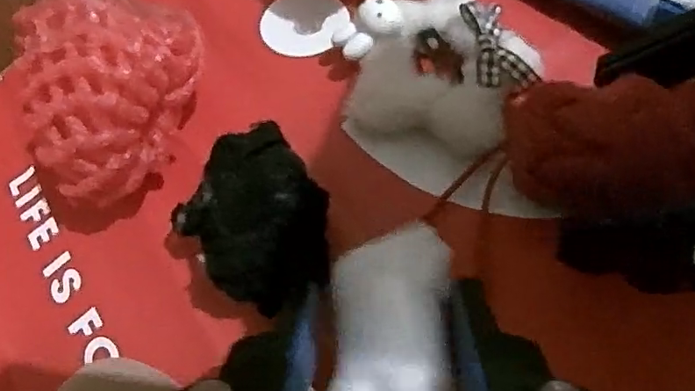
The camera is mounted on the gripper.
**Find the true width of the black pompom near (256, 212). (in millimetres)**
32 millimetres.

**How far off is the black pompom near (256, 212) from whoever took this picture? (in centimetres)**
12.0 centimetres.

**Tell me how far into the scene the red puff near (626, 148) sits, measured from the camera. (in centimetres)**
12.4 centimetres.

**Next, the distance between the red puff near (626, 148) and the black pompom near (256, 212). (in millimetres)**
91 millimetres.

